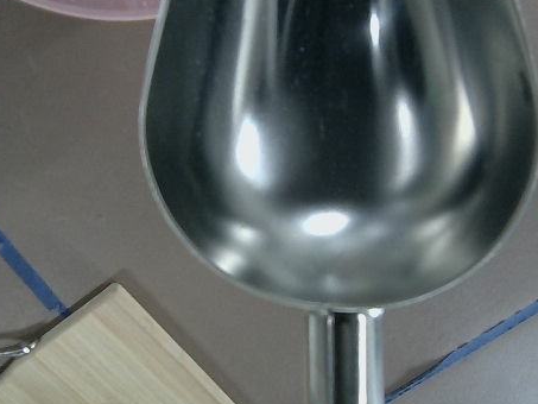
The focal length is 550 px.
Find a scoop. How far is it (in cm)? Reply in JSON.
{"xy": [342, 127], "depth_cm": 12.6}
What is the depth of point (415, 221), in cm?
12.4
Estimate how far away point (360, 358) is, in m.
0.108
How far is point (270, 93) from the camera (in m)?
0.127
